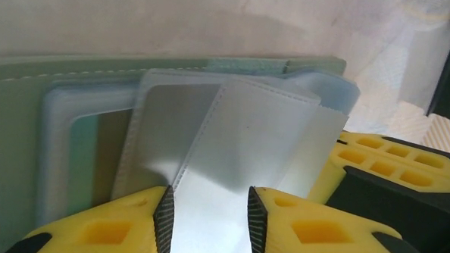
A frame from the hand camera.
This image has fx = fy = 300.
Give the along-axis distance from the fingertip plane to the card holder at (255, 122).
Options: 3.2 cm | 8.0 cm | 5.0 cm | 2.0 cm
2.0 cm
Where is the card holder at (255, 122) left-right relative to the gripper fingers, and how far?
Right 1.6 cm.
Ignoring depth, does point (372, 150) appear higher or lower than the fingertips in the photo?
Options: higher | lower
higher
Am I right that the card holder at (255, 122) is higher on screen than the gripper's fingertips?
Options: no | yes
yes
